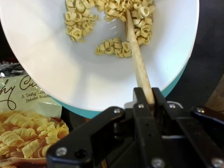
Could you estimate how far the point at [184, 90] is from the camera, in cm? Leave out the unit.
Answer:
46.4
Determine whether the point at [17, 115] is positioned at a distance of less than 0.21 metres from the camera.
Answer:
no
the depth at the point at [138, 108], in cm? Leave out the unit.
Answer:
12.1
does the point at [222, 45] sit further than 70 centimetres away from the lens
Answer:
no
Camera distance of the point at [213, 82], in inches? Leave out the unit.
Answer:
18.4
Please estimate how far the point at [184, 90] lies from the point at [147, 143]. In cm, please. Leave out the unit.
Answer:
42.2
